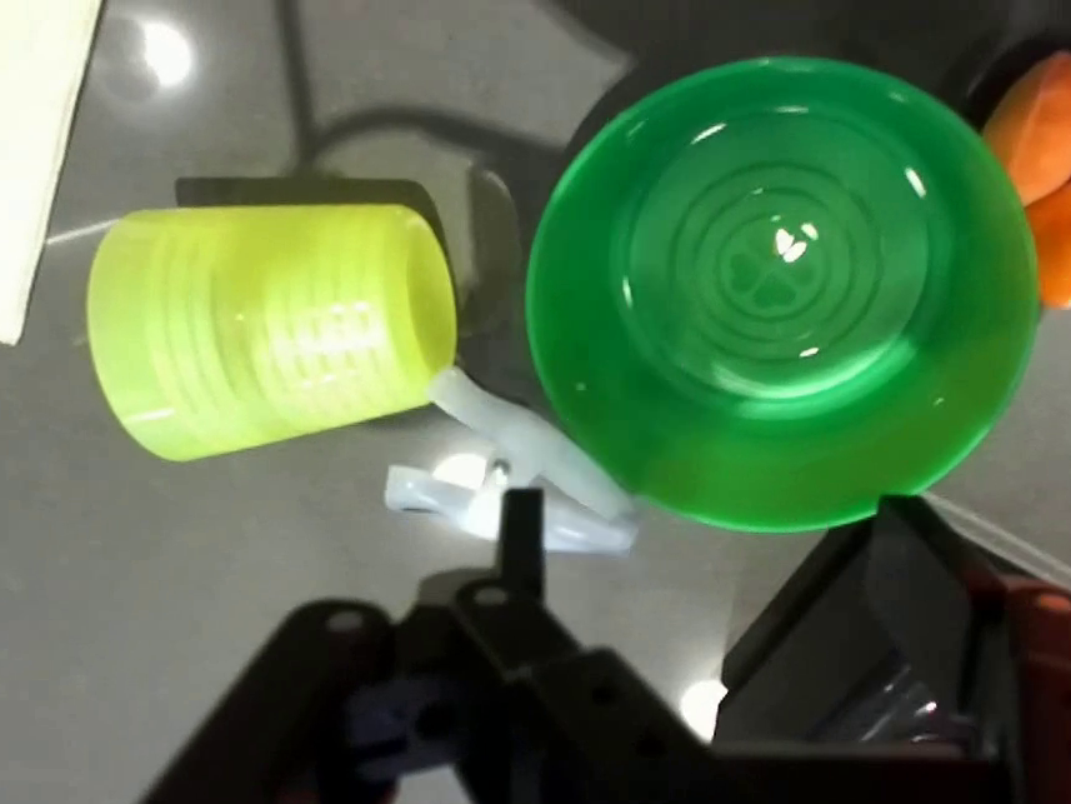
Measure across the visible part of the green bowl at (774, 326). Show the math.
True size ≈ 12.3 cm
Edges: (550, 399), (1012, 188)
Size in pixels = √((1012 - 550)² + (399 - 188)²) = 508 px
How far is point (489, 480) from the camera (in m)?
0.327
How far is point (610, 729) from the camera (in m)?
0.090
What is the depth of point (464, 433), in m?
0.325
